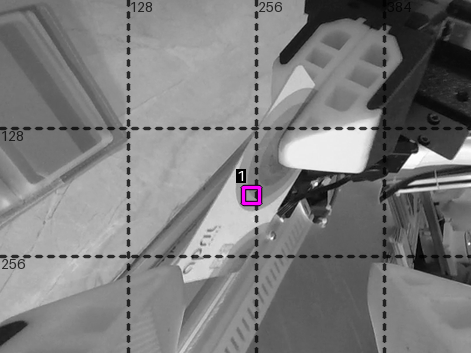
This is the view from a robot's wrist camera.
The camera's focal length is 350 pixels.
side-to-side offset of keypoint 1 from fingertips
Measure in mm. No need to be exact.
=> Left: 9 millimeters
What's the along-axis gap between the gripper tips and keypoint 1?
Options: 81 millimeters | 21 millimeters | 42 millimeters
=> 42 millimeters
